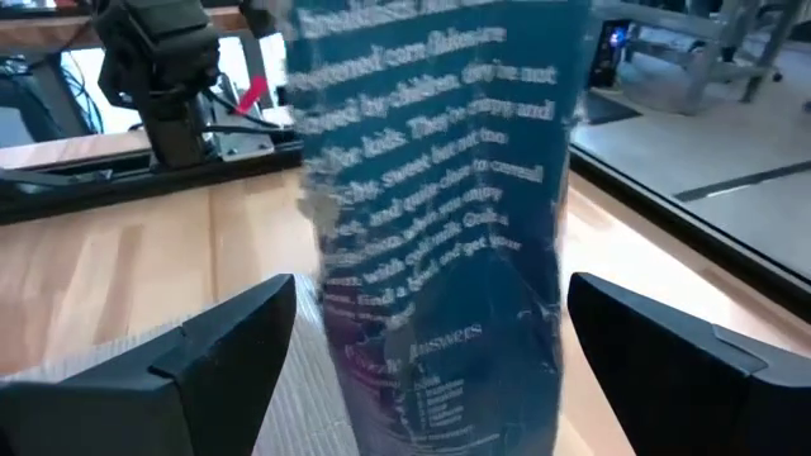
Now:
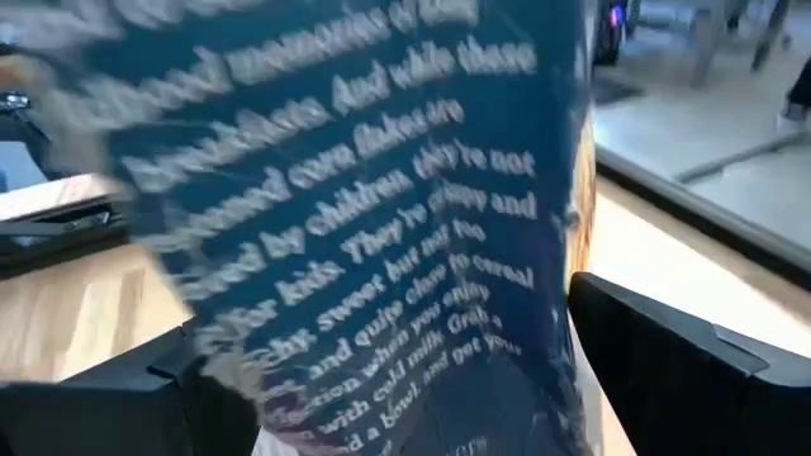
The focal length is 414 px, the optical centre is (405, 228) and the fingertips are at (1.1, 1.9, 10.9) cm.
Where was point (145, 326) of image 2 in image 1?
[141, 273]
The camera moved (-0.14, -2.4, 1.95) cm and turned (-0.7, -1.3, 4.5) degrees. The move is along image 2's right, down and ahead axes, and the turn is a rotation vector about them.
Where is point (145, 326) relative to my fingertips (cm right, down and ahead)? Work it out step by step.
In image 1: (141, 273)
Lens distortion: small
Without the rotation = (141, 273) rotated by (0.7, 1.3, -4.5) degrees = (158, 287)
Disparity in y = 287 - 326 = -39 px
Pixels from centre = 287 - 228 = 59 px
Depth = (focal length · move down - pixels from centre · move ahead) / disparity = (414 · (-2.4) - 59 · 1.95) / (-39) = (-993.6 - 115.05) / (-39) = -1108.65 / (-39) = 28.4 cm
Right of the camera ≈ -18.0 cm
Down from the camera ≈ 6.8 cm
Offset = (right, down, depth) - fingertips = (-18.0, 6.8, 28.4) - (1.1, 1.9, 10.9) = (-19.1, 4.9, 17.5) cm
Would the fingertips close on that exact spot? no
